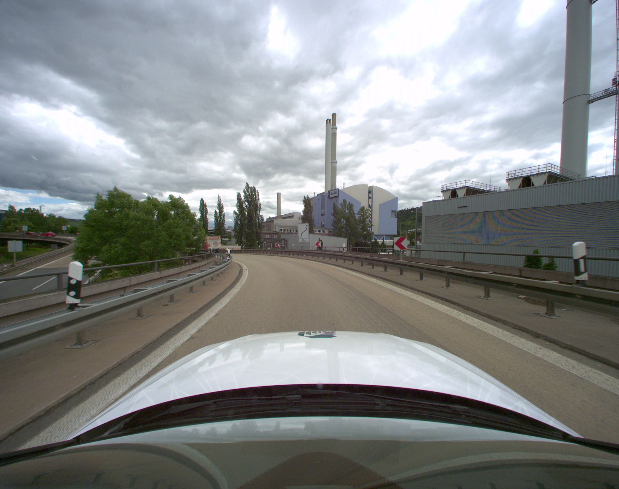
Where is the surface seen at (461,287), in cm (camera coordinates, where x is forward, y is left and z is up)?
(653, -416, -125)

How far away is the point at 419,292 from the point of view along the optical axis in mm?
6522

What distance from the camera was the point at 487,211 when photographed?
34.9 metres

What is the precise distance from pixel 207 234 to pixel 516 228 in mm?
38668

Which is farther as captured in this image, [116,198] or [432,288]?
[116,198]

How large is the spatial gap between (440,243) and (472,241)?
5.42 m

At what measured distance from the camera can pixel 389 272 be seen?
34.5 ft

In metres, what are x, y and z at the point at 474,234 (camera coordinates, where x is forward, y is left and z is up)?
(36.47, -25.32, 1.27)

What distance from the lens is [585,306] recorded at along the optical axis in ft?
10.8

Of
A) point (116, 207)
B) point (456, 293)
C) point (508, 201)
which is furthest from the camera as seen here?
point (508, 201)

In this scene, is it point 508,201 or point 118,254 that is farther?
point 508,201

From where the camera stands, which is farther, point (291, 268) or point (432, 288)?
point (291, 268)

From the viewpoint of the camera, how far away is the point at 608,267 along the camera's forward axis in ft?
81.0

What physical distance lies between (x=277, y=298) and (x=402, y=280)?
4439mm

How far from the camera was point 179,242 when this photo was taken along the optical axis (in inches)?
635

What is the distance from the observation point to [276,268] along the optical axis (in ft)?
50.8

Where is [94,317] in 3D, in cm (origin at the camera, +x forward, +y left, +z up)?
(339, 321, -107)

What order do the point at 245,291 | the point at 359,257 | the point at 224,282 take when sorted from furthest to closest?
the point at 359,257, the point at 224,282, the point at 245,291

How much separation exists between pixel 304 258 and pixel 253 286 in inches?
513

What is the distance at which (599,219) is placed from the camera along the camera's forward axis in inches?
994

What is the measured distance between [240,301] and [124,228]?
14.9 meters

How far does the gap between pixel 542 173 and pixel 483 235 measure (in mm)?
10089

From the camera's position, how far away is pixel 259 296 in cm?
707
